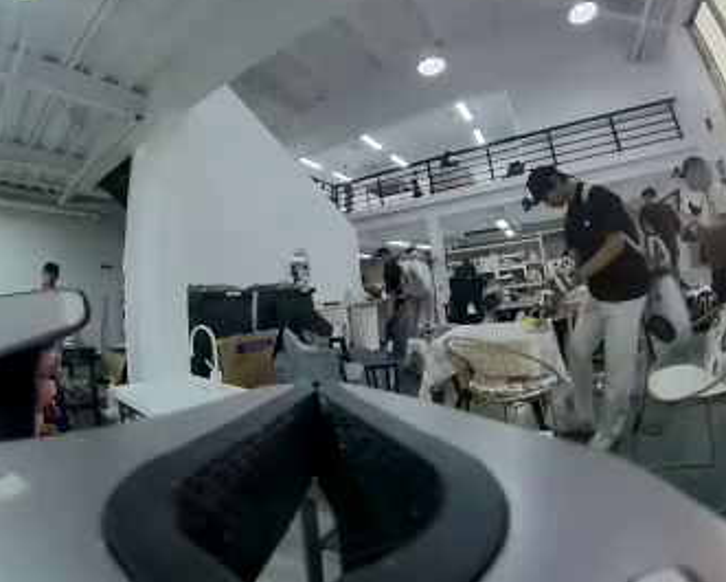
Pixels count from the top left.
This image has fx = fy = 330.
Q: Need the farther of the point at (571, 42) and the point at (290, 291) from the camera.
[1] the point at (571, 42)
[2] the point at (290, 291)
A: 1
Q: Is the point at (404, 185) at a shallower depth than the point at (240, 242)?
[1] No
[2] Yes
A: 1
Q: How distant is the point at (459, 104) from the point at (288, 244)?
[1] 10.75 meters
[2] 5.74 meters
A: 2
